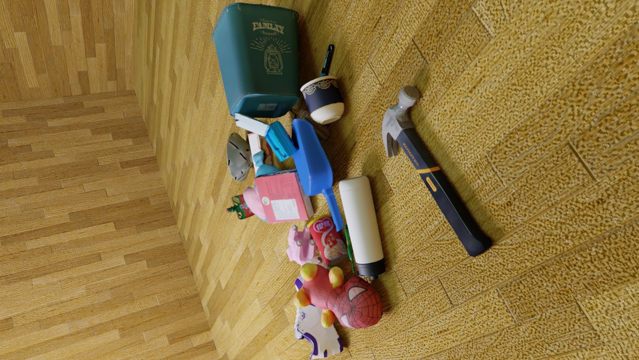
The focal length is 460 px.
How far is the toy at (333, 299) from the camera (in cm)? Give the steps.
Opposite edges: (294, 300), (381, 300)
Actual size across the line of sight ≈ 20.7 cm
Size in pixels = 381 - 294 = 87 px
Depth = focal length * actual size / size in pixels = 460 * 20.7 / 87 = 109.4 cm
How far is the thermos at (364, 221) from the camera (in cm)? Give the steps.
Opposite edges: (352, 178), (372, 279)
Actual size across the line of sight ≈ 23.4 cm
Size in pixels = sqrt((372 - 352)^2 + (279 - 178)^2) = 103 px
Depth = focal length * actual size / size in pixels = 460 * 23.4 / 103 = 104.5 cm
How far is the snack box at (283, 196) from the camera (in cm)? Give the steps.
Opposite edges: (279, 171), (294, 221)
Actual size across the line of sight ≈ 14.6 cm
Size in pixels = sqrt((294 - 279)^2 + (221 - 171)^2) = 52 px
Depth = focal length * actual size / size in pixels = 460 * 14.6 / 52 = 129.2 cm
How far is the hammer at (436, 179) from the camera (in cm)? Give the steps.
Opposite edges: (400, 91), (478, 255)
Actual size across the line of sight ≈ 32.4 cm
Size in pixels = sqrt((478 - 400)^2 + (255 - 91)^2) = 182 px
Depth = focal length * actual size / size in pixels = 460 * 32.4 / 182 = 81.9 cm
